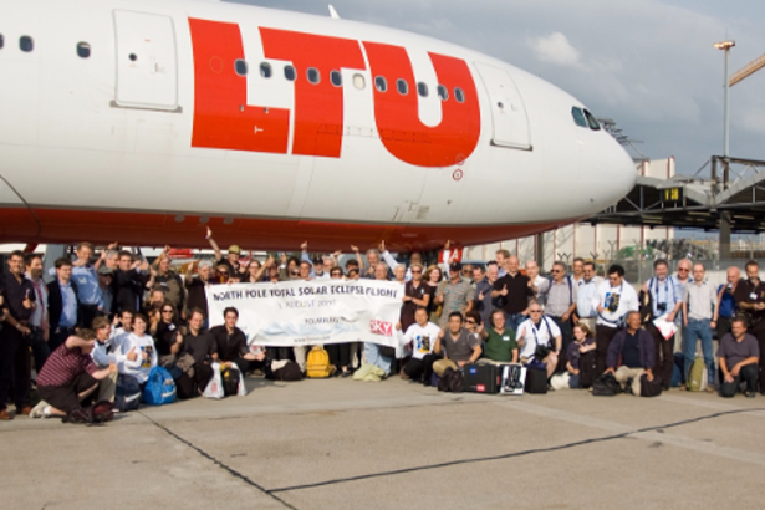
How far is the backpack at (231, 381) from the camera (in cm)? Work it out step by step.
Opposite edges: (229, 366), (232, 395)
Physical span ≈ 36.8 cm
Span in pixels = √((232 − 229)² + (395 − 366)²) = 29 px
Focal length ≈ 830 px
Depth = focal length × physical span / span in pixels = 830 × 36.8 / 29 = 1053.2 cm
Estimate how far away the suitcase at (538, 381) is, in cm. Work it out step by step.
Opposite edges: (536, 365), (536, 393)
Physical span ≈ 37.0 cm
Span in pixels = 393 − 365 = 28 px
Depth = focal length × physical span / span in pixels = 830 × 37.0 / 28 = 1096.8 cm
